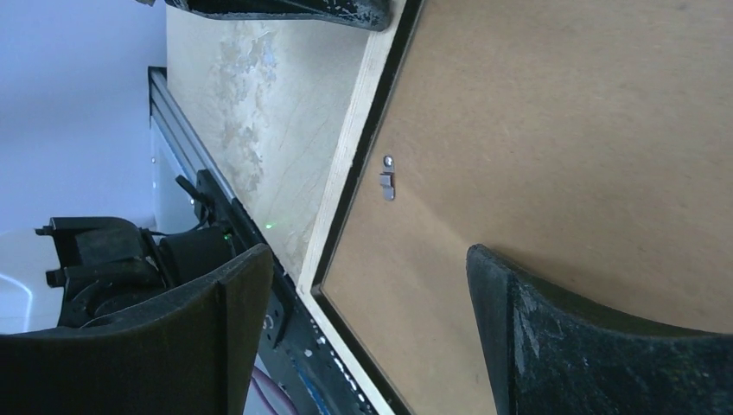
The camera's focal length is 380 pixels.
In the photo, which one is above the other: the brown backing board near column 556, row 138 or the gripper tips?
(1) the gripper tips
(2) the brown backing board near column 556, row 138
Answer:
2
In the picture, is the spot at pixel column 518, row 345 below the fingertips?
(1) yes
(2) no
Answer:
1
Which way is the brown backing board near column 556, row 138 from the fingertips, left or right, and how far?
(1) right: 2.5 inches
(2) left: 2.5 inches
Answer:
1
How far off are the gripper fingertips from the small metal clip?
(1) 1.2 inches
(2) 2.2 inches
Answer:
2
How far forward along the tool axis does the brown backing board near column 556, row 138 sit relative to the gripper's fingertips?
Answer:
0.6 inches.
